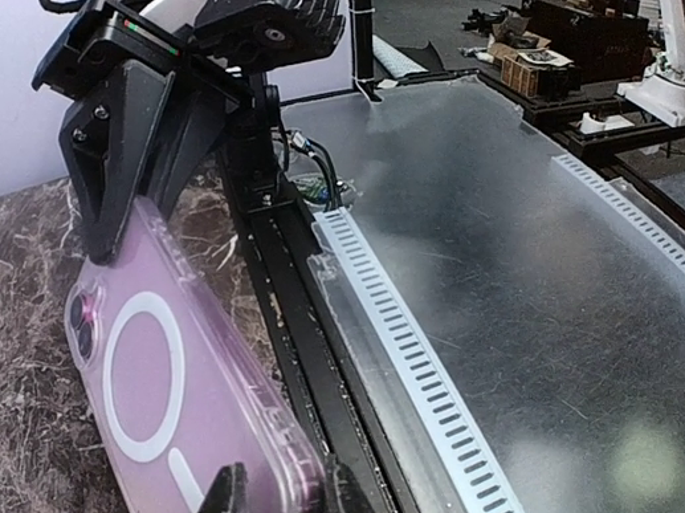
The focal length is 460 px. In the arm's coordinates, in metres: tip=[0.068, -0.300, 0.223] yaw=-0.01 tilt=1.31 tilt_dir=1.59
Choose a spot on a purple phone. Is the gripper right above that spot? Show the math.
Purple phone: pixel (187, 406)
Going straight down, the gripper lands: below the picture
Error right in the picture ~ -0.028 m
Error up in the picture ~ 0.028 m
Picture right, in the arm's axes = (cos(yaw), sin(yaw)) = (cos(-0.01), sin(-0.01)) = (1.000, -0.010)
Picture up, in the arm's axes = (-sin(yaw), cos(yaw)) = (0.010, 1.000)
Move = error right * picture right + error up * picture up = -0.028 * (1.000, -0.010) + 0.028 * (0.010, 1.000) = (-0.028, 0.028) m
New position = tip + move = (0.068, -0.300) + (-0.028, 0.028) = (0.040, -0.272) m
Length of the move = sqrt((-0.028)**2 + 0.028**2) = 0.040 m
Lined up (within 0.02 m)? 0.040 >= 0.02, so no
